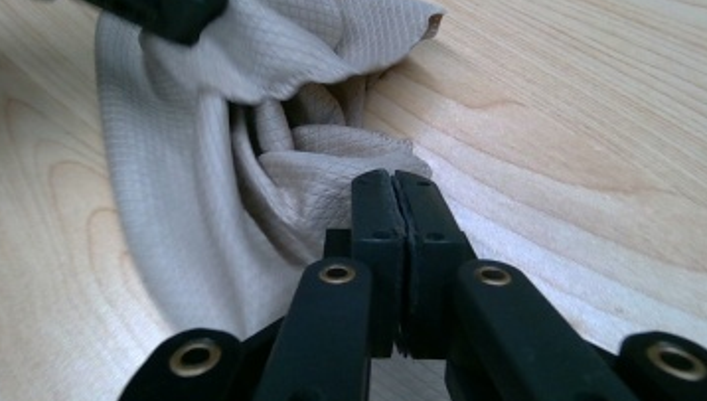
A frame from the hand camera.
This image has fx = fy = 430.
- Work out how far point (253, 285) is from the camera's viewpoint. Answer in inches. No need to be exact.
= 4
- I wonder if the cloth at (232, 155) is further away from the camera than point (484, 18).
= no
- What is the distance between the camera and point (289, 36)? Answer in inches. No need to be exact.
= 5
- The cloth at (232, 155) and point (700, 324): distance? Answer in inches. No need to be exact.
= 5
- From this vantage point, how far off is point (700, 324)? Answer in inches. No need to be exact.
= 4
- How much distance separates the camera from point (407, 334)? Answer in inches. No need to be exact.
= 3
